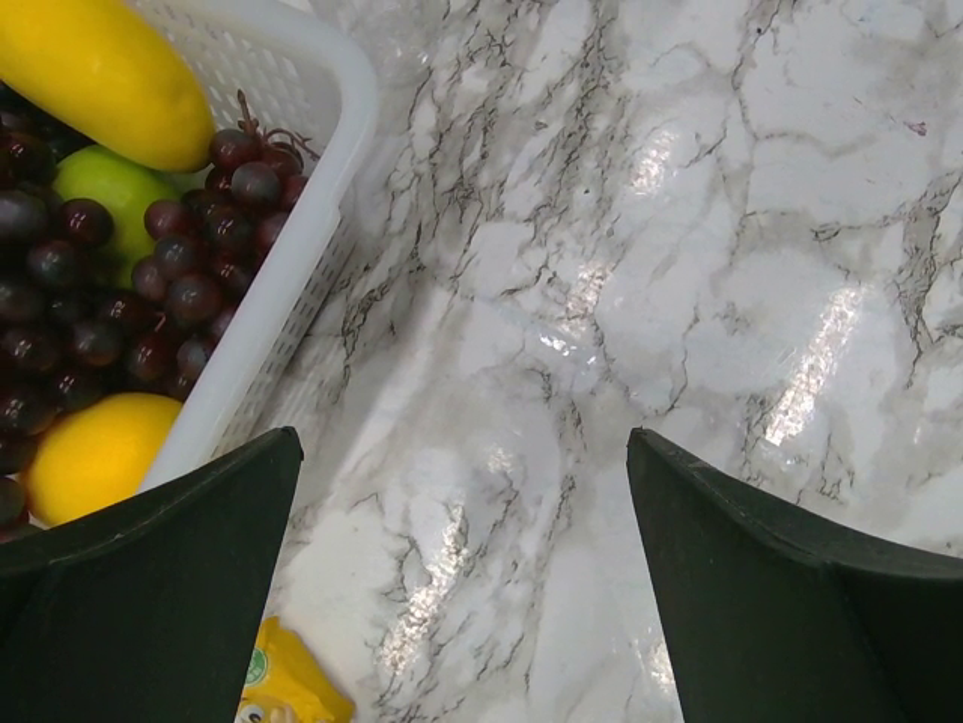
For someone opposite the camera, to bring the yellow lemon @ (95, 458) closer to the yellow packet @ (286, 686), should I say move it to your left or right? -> left
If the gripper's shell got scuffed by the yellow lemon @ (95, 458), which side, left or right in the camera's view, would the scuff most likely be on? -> left
